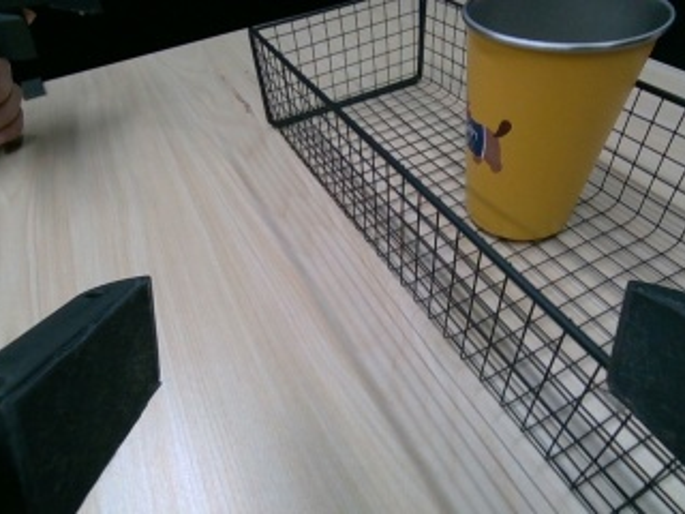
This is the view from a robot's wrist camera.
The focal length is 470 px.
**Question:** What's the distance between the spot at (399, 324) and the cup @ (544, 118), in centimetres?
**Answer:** 11.5 centimetres

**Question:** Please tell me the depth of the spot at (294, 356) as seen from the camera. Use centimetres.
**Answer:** 22.6 centimetres

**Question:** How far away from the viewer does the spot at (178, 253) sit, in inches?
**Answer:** 11.2 inches

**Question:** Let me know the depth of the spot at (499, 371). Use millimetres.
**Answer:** 210 millimetres

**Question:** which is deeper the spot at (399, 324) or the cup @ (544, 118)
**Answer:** the spot at (399, 324)

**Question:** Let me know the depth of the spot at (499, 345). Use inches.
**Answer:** 8.7 inches

